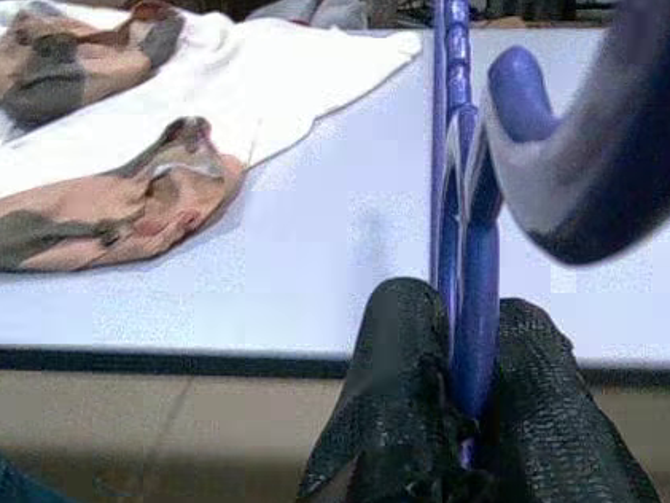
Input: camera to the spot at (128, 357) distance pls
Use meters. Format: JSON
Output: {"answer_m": 0.297}
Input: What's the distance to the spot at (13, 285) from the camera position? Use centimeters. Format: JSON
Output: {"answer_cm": 34.0}
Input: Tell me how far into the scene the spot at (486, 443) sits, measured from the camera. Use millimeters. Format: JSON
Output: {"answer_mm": 63}
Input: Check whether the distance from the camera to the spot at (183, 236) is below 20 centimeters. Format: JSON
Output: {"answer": false}
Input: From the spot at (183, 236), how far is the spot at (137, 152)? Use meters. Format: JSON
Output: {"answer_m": 0.085}
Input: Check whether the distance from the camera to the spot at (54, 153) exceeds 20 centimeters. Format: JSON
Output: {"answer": true}
